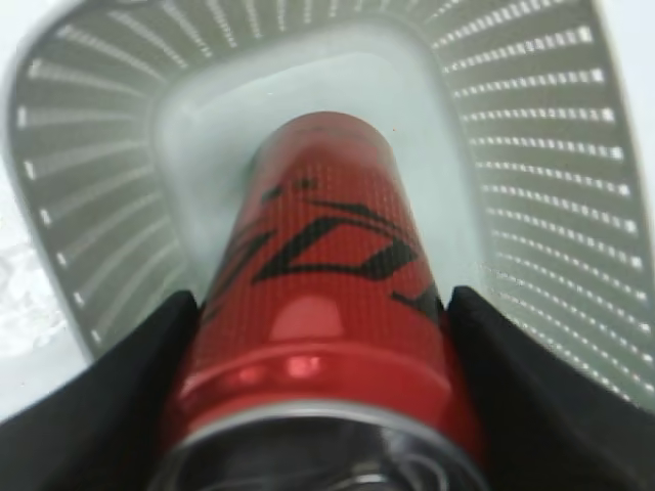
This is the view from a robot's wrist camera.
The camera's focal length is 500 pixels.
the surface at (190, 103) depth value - 20 centimetres.
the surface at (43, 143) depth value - 12 centimetres.
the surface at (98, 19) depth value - 12 centimetres.
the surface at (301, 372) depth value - 7 centimetres.
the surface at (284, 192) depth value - 12 centimetres.
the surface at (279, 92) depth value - 20 centimetres.
